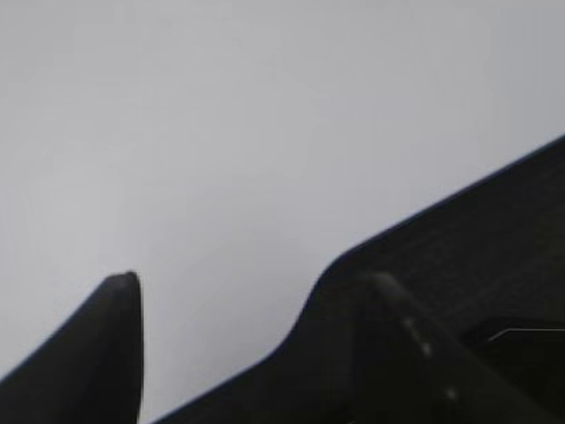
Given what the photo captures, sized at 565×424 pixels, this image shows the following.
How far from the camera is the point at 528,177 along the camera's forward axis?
3.472 ft

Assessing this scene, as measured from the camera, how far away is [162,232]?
31.9 cm

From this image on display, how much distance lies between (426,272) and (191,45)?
28.60 inches

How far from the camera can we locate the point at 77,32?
345 mm

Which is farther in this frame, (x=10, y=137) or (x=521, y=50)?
(x=521, y=50)

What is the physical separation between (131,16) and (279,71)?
0.277ft

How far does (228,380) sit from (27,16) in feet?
0.691

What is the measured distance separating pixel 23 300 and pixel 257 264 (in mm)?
106

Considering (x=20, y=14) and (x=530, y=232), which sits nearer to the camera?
(x=20, y=14)

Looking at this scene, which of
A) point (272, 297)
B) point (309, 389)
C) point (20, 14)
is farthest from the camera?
point (309, 389)

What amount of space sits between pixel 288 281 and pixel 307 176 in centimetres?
5.2

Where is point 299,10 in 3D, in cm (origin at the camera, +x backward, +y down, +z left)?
(-36.0, -10.8, -0.9)

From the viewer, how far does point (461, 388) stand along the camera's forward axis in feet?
0.281

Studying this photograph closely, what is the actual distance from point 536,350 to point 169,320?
0.695 metres

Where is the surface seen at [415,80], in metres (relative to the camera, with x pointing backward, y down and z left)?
(-0.353, -0.068, -0.068)

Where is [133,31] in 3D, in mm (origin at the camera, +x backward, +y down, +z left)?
(-348, -94, 78)

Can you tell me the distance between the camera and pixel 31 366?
0.287ft

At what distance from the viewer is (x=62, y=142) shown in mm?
327

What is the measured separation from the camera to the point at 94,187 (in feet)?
1.056

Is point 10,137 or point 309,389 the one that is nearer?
point 10,137

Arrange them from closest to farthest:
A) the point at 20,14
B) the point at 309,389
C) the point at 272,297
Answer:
the point at 272,297
the point at 20,14
the point at 309,389

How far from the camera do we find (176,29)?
0.350 metres

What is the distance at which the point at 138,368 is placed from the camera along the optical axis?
11.7cm
